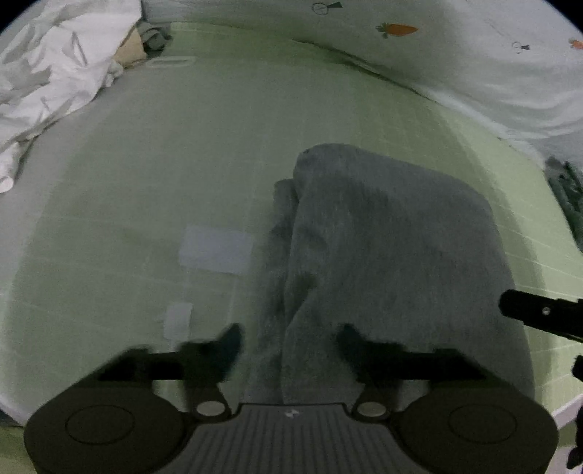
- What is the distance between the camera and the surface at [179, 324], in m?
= 0.174
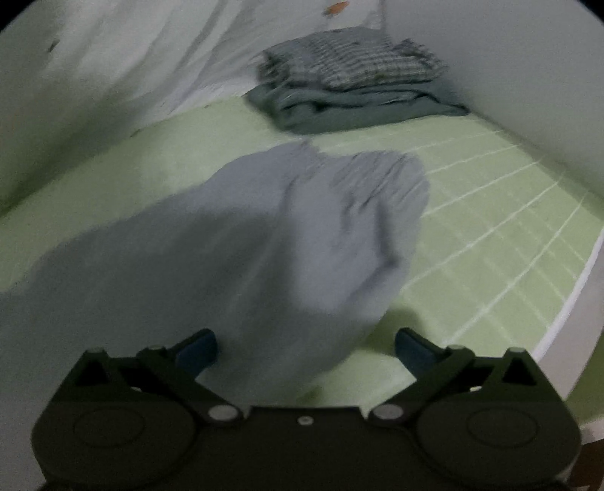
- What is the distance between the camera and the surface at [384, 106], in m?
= 0.334
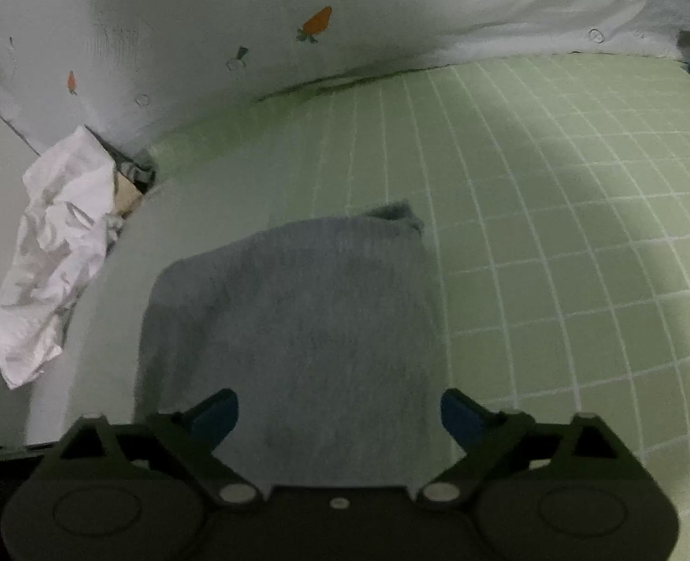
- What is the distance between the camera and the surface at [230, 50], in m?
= 0.366
